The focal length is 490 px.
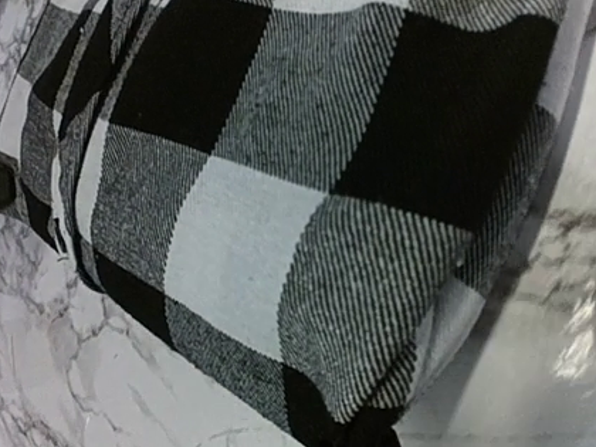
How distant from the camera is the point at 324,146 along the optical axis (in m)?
0.094

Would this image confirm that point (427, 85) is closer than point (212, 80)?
Yes

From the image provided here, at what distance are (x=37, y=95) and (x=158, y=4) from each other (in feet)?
0.307

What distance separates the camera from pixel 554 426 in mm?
96

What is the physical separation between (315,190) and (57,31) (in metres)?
0.182

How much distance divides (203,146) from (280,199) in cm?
3.0

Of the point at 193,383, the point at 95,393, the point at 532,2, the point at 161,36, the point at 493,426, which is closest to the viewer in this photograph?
the point at 532,2

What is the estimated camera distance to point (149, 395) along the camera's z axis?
189 millimetres

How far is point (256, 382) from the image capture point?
108 mm

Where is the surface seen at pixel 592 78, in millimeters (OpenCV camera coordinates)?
(68, -34, 96)

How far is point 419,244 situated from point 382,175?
14 millimetres

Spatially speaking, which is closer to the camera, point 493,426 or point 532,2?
point 532,2

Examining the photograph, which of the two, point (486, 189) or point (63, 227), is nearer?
point (486, 189)

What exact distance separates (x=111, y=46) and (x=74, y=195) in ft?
0.176

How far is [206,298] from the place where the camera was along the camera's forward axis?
4.55 inches

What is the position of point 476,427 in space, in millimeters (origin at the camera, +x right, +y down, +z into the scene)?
(43, 50, 107)

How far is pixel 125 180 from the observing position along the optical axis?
0.137 meters

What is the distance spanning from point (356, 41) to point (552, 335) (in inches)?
3.04

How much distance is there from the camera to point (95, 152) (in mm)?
150

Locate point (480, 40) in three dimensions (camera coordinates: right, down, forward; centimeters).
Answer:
(3.3, -3.3, 8.0)

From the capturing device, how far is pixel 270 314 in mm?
100

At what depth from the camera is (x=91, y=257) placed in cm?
15.3

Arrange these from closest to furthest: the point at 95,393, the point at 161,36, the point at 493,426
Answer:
the point at 493,426
the point at 161,36
the point at 95,393
